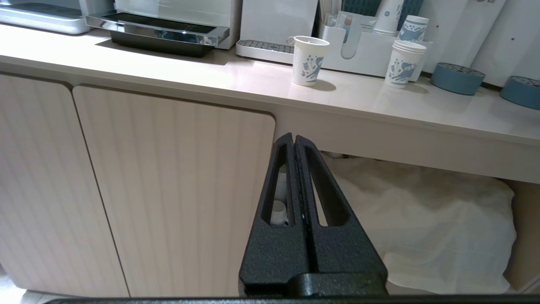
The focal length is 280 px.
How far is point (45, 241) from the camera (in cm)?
80.7
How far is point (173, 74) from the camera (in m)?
0.539
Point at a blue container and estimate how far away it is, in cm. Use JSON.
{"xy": [520, 92], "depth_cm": 70.4}
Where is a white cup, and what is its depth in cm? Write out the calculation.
Position in the image: (415, 24)
Opposite edges: (402, 25), (424, 32)
Size in the image = √((424 − 402)² + (32 − 25)²) = 23 px
Real size ≈ 5.6 cm
Depth = focal length × real size / size in the image = 280 × 5.6 / 23 = 68.2 cm
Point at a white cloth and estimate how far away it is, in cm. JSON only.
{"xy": [433, 212], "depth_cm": 79.1}
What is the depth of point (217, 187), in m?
0.642
